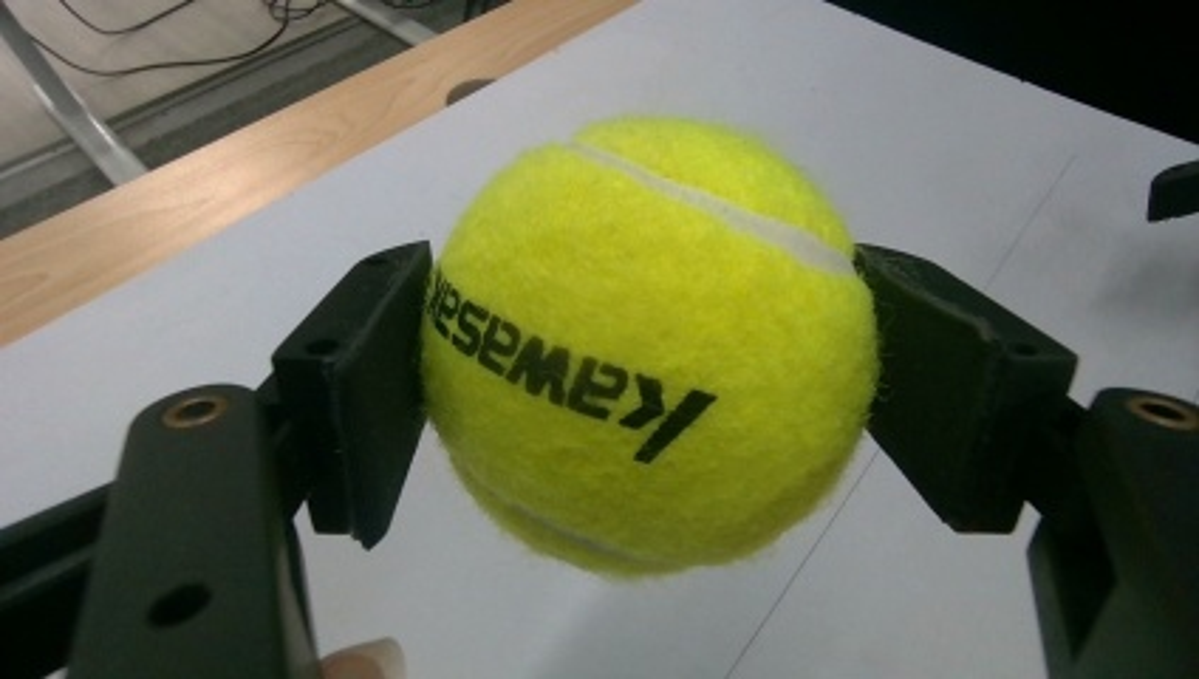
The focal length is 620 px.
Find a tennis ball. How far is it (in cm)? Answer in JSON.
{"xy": [651, 357], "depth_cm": 7.8}
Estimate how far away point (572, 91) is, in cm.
38.7
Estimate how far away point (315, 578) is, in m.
0.204
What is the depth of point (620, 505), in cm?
8.5
